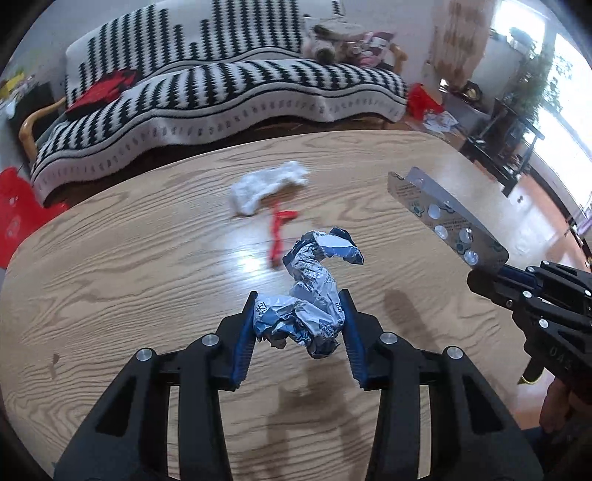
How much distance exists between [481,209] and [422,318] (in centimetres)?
28.0

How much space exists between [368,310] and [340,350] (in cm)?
4.9

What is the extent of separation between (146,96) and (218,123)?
0.287m

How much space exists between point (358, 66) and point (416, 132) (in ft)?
1.866

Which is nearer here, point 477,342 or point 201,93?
point 477,342

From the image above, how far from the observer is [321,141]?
387mm

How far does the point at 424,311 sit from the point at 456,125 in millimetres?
2513

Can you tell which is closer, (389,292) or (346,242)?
(346,242)

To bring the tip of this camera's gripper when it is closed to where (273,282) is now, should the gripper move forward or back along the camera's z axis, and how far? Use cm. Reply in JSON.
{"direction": "forward", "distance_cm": 9.2}

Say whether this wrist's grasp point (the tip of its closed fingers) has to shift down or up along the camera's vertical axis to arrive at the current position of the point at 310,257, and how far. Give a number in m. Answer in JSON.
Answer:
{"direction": "up", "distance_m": 0.026}

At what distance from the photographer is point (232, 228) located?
25.8cm

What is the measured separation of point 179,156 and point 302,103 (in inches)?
17.74

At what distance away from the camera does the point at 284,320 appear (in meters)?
0.095

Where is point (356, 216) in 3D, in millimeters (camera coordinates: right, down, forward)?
(76, -30, 282)

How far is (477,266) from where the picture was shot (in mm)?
122

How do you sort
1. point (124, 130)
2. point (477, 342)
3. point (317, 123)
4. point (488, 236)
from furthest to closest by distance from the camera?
point (317, 123)
point (124, 130)
point (477, 342)
point (488, 236)

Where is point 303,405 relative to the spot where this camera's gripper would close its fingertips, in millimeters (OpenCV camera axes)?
(6, 104, 24)

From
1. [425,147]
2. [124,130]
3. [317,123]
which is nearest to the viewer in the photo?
[425,147]

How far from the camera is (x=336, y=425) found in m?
0.144

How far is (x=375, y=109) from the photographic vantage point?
0.808 m

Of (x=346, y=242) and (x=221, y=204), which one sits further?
(x=221, y=204)

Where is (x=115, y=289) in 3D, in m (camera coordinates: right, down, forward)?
(-0.208, 0.057, 0.197)

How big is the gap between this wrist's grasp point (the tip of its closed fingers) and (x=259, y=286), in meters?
0.096

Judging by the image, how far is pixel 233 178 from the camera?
1.021 feet

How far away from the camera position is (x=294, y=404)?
15.5 cm

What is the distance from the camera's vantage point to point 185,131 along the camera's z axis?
1.947 ft

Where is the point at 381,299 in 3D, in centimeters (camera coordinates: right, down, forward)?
(8.7, 6.1, 21.8)
